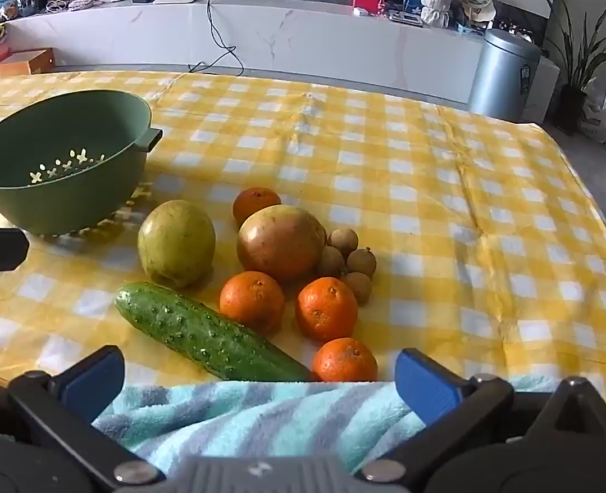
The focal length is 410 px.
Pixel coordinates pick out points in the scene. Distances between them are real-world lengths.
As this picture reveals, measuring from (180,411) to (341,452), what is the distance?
0.346 ft

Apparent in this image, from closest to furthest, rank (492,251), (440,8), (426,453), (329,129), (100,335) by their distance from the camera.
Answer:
(426,453), (100,335), (492,251), (329,129), (440,8)

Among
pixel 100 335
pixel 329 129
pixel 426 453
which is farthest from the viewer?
pixel 329 129

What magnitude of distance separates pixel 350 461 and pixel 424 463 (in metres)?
0.104

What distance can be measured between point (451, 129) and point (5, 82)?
0.855 meters

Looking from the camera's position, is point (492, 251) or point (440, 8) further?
point (440, 8)

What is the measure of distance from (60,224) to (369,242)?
0.949 ft

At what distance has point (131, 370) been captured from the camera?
0.273 metres

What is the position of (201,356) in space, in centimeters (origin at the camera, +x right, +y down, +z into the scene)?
(-6.6, 7.2, 26.3)

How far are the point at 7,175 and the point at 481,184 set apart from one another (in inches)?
22.39

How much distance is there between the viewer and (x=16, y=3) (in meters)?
1.632

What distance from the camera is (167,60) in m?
1.786

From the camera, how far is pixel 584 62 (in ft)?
5.050

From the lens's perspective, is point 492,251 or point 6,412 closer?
point 6,412

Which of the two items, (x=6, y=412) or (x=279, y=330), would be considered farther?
(x=279, y=330)

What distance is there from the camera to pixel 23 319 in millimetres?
287

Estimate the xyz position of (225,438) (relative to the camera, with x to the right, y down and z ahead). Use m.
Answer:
(-0.034, 0.088, 0.177)

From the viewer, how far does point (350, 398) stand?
18.9cm

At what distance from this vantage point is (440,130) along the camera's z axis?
597mm

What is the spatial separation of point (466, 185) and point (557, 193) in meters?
0.157

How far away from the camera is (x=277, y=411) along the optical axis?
0.190m

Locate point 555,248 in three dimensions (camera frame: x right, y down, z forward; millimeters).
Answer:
(291, 2, 421)

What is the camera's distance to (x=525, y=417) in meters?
0.081
